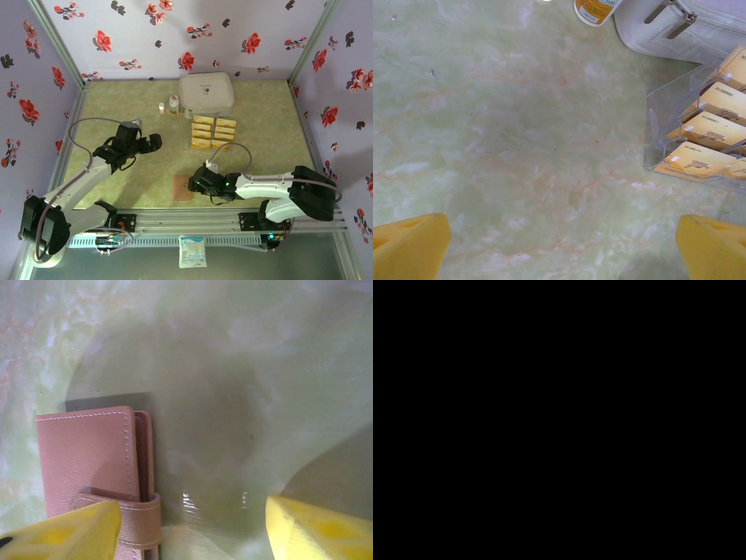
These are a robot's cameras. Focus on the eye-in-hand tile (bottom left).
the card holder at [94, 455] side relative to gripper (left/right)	Left
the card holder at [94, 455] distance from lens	12 cm
